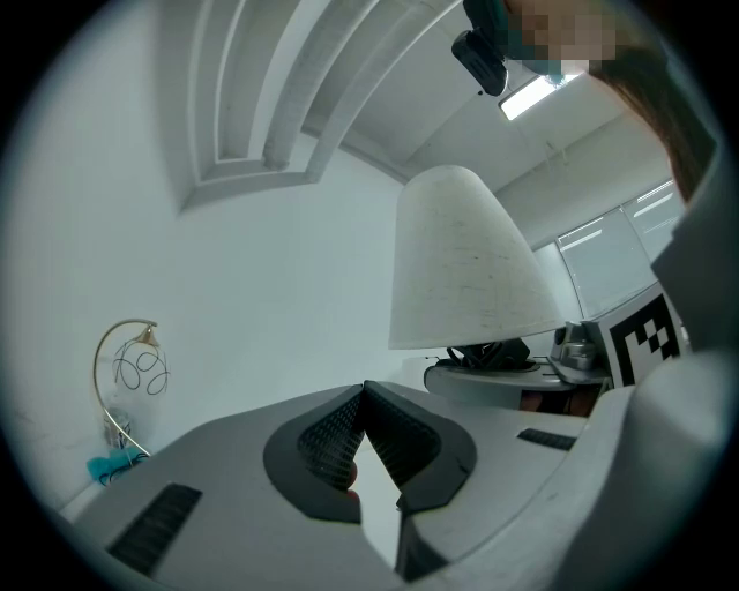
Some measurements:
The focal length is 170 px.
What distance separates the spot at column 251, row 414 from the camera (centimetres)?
6.1cm.
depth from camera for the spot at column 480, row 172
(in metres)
1.914m.
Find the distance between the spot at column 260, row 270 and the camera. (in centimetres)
54.5cm.
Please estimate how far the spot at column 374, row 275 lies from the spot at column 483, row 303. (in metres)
0.750m.
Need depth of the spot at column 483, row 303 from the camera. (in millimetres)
86mm.
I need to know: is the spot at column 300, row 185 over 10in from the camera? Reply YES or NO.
YES.
